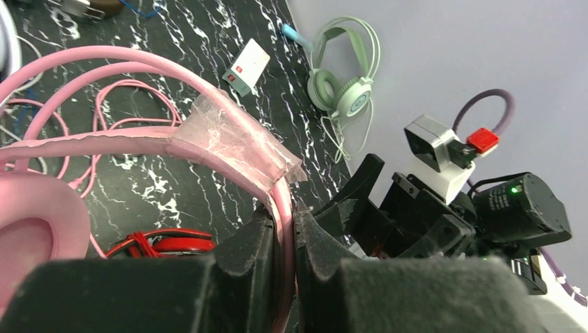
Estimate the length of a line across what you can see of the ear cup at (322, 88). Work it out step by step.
True size ≈ 9.3 cm
Endpoints: (318, 107), (327, 71)
Size in the image = √((327 − 318)² + (107 − 71)²) = 37 px
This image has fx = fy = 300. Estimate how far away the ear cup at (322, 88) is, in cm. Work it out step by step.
Depth = focal length × true size / size in the image = 300 × 9.3 / 37 = 75.4 cm
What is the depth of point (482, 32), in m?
0.59
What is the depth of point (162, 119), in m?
0.47
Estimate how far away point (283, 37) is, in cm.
74.4
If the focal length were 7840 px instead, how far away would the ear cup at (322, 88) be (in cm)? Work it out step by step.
Depth = focal length × true size / size in the image = 7840 × 9.3 / 37 = 1970.6 cm
